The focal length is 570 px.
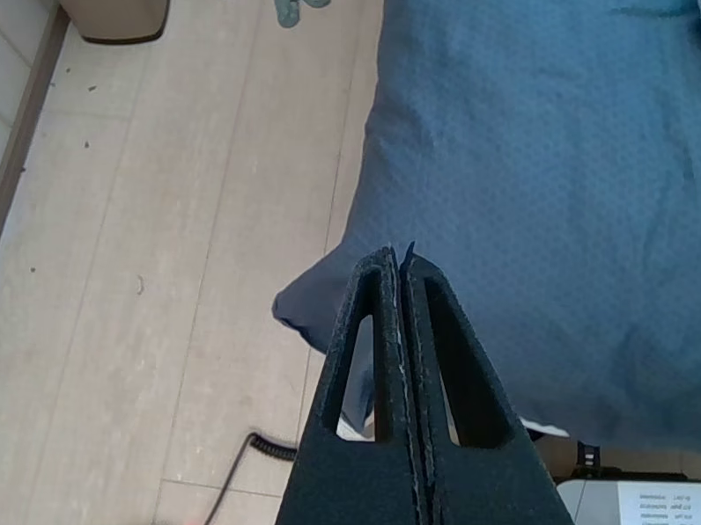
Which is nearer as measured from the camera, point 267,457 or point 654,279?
point 654,279

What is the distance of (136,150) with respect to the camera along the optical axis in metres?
1.03

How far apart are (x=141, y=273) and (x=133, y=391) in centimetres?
20.0

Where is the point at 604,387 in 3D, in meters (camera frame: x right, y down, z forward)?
(0.191, 0.094, 0.424)

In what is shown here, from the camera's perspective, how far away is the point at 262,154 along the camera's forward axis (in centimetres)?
102.0

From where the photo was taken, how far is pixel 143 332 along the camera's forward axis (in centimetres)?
95.7

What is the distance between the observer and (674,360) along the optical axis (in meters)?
0.40

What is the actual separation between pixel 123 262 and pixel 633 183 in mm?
837

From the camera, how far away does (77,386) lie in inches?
37.12

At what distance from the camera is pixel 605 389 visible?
1.391ft

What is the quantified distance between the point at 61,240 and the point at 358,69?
61.5 centimetres

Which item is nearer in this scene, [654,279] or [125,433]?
[654,279]

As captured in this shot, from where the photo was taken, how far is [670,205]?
38.0cm

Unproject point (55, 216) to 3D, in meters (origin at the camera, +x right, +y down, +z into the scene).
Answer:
(-0.521, -0.080, 1.003)

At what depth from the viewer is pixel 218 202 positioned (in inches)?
39.45

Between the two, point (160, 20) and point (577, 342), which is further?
point (160, 20)

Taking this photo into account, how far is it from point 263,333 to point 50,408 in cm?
37.9
